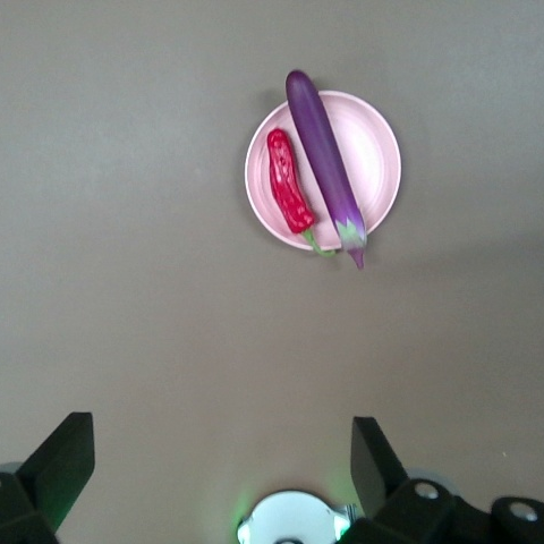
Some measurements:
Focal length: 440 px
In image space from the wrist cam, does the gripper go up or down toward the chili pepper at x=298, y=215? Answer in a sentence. To aim directly at the chili pepper at x=298, y=215, the end effector must shift, in its own camera frame, up.
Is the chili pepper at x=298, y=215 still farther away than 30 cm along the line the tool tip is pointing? Yes
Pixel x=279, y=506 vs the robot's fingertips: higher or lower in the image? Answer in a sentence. Pixel x=279, y=506 is lower in the image.
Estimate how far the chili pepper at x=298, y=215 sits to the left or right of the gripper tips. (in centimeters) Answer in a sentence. To be in line with the chili pepper at x=298, y=215, the fingertips should slide 7.1 cm to the right.
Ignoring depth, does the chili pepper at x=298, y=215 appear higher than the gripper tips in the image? Yes.
